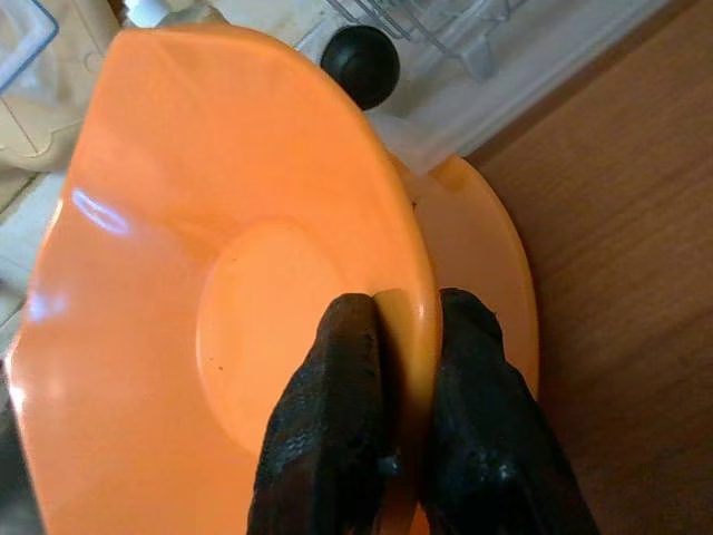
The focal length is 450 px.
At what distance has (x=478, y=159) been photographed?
8.62 inches

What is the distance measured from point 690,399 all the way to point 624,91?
0.414 feet

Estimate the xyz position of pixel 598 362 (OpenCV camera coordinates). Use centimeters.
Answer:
(8.2, 3.4, 15.0)

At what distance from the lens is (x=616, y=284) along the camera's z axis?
6.16 inches

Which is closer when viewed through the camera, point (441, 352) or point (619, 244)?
point (441, 352)

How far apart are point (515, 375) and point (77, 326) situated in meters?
0.199

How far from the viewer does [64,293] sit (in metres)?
0.199

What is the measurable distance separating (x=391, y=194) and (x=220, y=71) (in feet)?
0.250

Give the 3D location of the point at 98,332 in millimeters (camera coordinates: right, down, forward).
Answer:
(-114, 31, 198)

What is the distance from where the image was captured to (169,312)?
195 millimetres

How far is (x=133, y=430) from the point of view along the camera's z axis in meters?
0.184

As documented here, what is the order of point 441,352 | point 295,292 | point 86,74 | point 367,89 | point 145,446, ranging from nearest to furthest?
point 441,352 → point 295,292 → point 145,446 → point 367,89 → point 86,74

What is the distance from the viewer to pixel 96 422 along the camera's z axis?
0.188 meters

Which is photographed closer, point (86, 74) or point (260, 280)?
point (260, 280)

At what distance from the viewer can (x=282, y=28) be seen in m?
0.470

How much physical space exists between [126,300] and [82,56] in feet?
1.224

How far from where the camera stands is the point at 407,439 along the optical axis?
69mm

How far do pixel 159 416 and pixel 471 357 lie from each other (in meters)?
0.161

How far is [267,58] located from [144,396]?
152mm

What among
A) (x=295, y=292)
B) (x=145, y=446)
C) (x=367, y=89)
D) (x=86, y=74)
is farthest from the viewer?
(x=86, y=74)

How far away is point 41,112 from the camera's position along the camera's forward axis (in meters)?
0.468

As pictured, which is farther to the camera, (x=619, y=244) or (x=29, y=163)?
(x=29, y=163)

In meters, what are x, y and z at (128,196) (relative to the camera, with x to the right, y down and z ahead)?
(-0.094, -0.027, 0.184)
